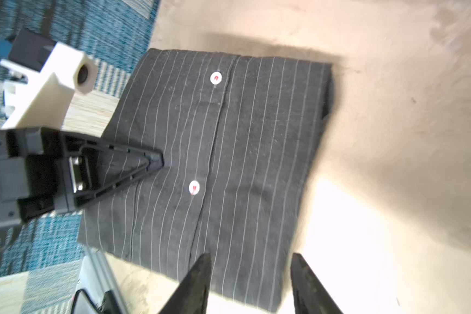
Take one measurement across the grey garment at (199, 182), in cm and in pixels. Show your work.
Real size ≈ 21.9 cm
Edges: (175, 278), (233, 55)
Size in the image = √((233 − 175)² + (278 − 55)²) = 230 px
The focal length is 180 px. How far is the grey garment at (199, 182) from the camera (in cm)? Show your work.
Depth = focal length × real size ÷ size in the image = 180 × 21.9 ÷ 230 = 17.1 cm
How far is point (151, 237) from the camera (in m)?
0.18
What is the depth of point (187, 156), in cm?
18.6
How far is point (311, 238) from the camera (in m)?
0.17
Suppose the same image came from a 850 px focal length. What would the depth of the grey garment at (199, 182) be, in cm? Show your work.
Depth = focal length × real size ÷ size in the image = 850 × 21.9 ÷ 230 = 80.9 cm
